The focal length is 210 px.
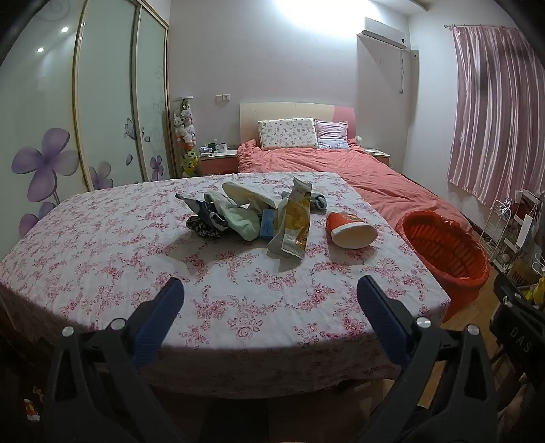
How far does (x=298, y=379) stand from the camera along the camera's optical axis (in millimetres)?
233

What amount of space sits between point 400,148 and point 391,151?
19.6 centimetres

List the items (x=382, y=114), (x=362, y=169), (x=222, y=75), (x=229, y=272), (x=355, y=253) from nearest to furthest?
(x=229, y=272) < (x=355, y=253) < (x=362, y=169) < (x=222, y=75) < (x=382, y=114)

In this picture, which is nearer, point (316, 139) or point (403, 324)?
point (403, 324)

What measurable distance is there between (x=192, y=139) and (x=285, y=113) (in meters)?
1.110

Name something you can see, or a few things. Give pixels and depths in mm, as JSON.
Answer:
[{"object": "tipped red paper cup", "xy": [351, 230], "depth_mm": 323}, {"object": "floral-clothed table", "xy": [102, 259], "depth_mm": 296}, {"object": "yellow snack wrapper", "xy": [293, 222], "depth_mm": 339}, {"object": "red bag", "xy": [443, 252], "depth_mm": 445}, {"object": "grey sock", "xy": [318, 201], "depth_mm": 453}, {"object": "blue packet", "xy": [267, 223], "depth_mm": 355}]

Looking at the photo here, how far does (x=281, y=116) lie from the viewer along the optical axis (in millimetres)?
2211

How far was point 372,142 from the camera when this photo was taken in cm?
259.5

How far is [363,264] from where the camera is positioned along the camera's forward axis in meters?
0.305

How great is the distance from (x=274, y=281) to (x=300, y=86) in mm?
2542

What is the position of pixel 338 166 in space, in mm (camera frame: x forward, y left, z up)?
(1707, -573, 485)

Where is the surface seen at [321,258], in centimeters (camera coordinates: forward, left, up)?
(32.1, -7.7, -5.7)

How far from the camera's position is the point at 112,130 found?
1031 millimetres

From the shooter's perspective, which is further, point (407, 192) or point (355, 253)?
point (407, 192)

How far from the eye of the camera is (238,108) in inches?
85.24

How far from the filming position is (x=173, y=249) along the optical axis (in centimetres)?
33.6

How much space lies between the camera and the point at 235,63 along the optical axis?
1876 mm

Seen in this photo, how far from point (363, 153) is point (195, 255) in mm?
2317
